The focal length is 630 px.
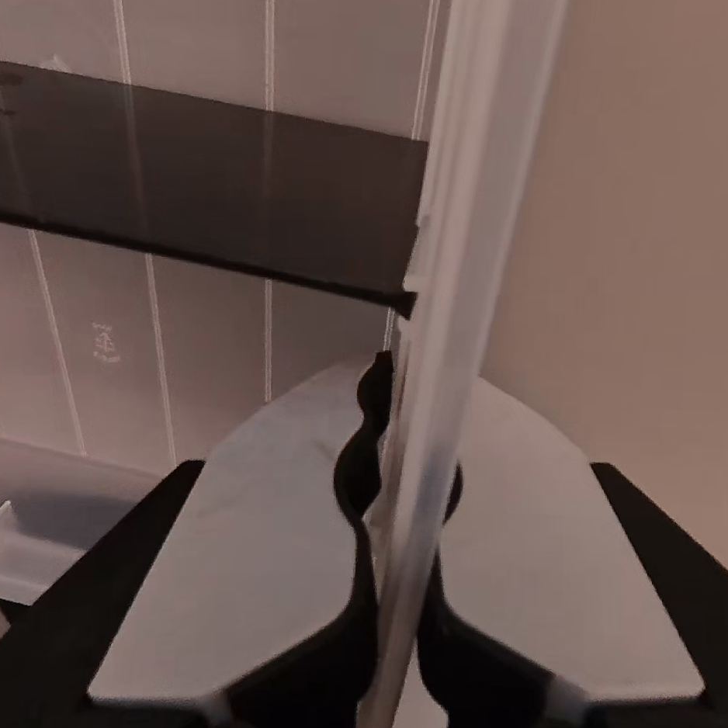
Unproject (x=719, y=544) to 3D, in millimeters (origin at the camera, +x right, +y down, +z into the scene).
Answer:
(115, 59, 191)

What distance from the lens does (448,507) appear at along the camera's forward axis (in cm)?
8.7

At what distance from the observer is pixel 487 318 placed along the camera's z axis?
68 mm

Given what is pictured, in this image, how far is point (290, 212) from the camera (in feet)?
0.38

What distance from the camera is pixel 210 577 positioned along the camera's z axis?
0.08 meters

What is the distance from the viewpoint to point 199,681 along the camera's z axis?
6.5 cm

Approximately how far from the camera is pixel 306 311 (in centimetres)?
17.4

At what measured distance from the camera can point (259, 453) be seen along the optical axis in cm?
9.9

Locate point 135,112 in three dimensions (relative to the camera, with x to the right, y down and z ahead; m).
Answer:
(-0.049, -0.054, 0.143)

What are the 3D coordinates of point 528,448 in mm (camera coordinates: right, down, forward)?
(27, 14, 97)

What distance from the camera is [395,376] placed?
0.12 meters

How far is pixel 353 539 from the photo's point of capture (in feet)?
0.27
